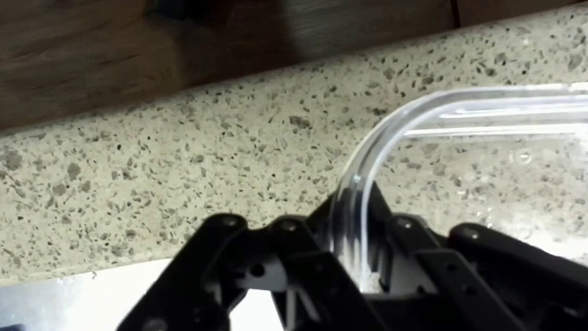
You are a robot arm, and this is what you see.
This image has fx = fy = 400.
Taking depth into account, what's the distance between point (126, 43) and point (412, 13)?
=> about 75.2 cm
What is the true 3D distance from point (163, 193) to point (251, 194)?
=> about 5.1 cm
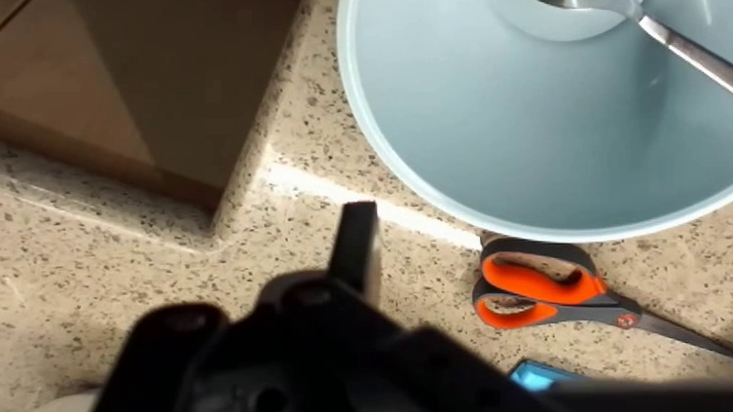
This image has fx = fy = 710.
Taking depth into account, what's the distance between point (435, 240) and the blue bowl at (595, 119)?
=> about 12.7 cm
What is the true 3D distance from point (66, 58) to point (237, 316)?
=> about 22.5 cm
